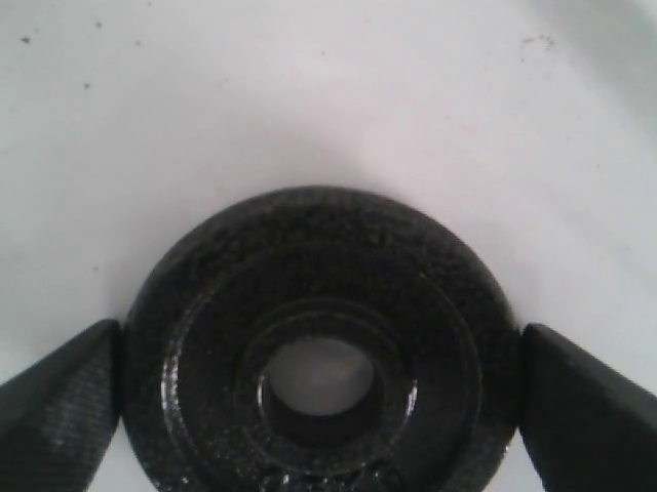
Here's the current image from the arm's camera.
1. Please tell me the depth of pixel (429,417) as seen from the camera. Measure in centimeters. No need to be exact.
9 centimetres
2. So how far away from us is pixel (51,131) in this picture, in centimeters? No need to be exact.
9 centimetres
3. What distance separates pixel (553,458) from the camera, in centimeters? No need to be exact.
8 centimetres
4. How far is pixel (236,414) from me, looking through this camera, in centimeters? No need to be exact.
9 centimetres
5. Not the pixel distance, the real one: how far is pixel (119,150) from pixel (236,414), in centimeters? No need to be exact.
5 centimetres
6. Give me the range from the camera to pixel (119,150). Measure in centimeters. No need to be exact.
10 centimetres
